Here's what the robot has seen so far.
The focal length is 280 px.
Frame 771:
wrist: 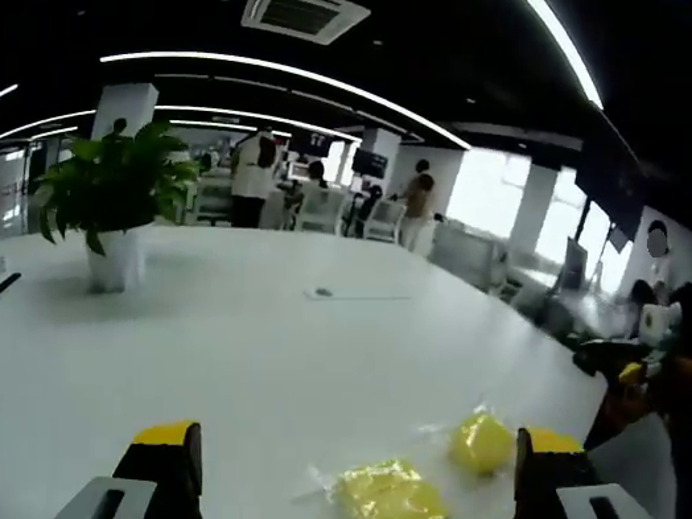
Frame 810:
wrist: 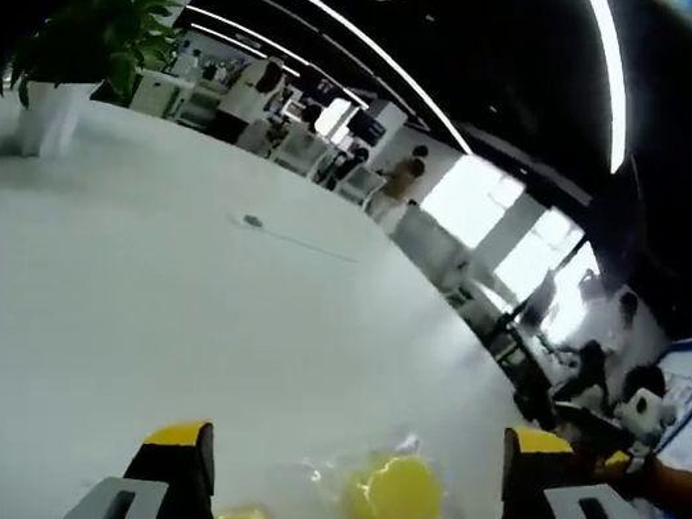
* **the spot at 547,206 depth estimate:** 3.96 m
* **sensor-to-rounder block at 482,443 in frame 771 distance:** 0.23 m
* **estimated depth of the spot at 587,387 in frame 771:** 0.44 m
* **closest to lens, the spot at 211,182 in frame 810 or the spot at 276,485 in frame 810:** the spot at 276,485 in frame 810
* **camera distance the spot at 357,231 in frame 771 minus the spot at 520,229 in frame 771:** -0.56 m
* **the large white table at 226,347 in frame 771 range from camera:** 0.37 m
